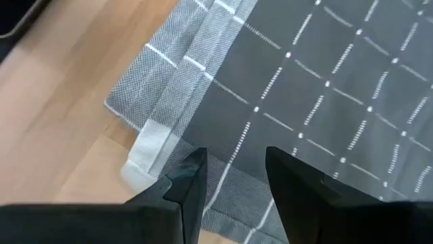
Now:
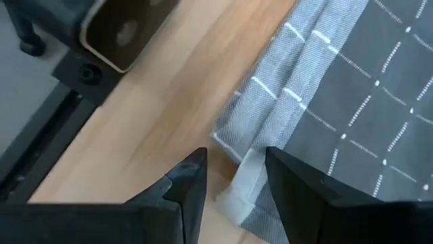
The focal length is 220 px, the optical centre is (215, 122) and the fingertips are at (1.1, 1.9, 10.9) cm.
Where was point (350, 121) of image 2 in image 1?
[262, 94]
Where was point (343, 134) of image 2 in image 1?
[255, 107]
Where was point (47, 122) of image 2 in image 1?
out of view
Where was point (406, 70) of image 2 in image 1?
[318, 42]
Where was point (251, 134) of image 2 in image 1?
[150, 103]
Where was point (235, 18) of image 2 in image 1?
out of view
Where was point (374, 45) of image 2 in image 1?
[283, 17]
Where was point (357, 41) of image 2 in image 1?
[264, 12]
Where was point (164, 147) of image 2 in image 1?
[63, 118]
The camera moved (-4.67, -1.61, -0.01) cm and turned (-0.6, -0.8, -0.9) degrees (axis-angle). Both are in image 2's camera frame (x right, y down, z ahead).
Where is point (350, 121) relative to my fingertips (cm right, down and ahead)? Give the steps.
In image 1: (262, 94)
Lens distortion: small
Without the rotation = (262, 94) rotated by (0.6, 0.8, 0.9) degrees = (266, 92)
Parallax in x = 266 - 350 = -84 px
Pixels from centre = 266 - 215 = 51 px
Depth = (focal length · move right - pixels from centre · move ahead) / parallax = (220 · (-4.67) - 51 · (-0.01)) / (-84) = (-1027.4 - (-0.51)) / (-84) = -1026.89 / (-84) = 12.2 cm
Right of the camera = (x - centre x) · depth / focal length = (350 - 215) · 12.2 / 220 = 7.5 cm
Down from the camera = (y - centre y) · depth / focal length = (121 - 122) · 12.2 / 220 = -0.1 cm
From the fingertips = (right, down, depth) - fingertips = (7.5, -0.1, 12.2) - (1.1, 1.9, 10.9) = (6.4, -2.0, 1.3) cm
Between the fingers? no
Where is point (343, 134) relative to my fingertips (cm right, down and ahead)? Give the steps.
In image 1: (255, 107)
Lens distortion: small
Without the rotation = (255, 107) rotated by (0.6, 0.8, 0.9) degrees = (258, 105)
Parallax in x = 258 - 343 = -85 px
Pixels from centre = 258 - 215 = 43 px
Depth = (focal length · move right - pixels from centre · move ahead) / parallax = (220 · (-4.67) - 43 · (-0.01)) / (-85) = (-1027.4 - (-0.43)) / (-85) = -1026.97 / (-85) = 12.1 cm
Right of the camera = (x - centre x) · depth / focal length = (343 - 215) · 12.1 / 220 = 7.0 cm
Down from the camera = (y - centre y) · depth / focal length = (134 - 122) · 12.1 / 220 = 0.7 cm
From the fingertips = (right, down, depth) - fingertips = (7.0, 0.7, 12.1) - (1.1, 1.9, 10.9) = (5.9, -1.2, 1.2) cm
Between the fingers? no
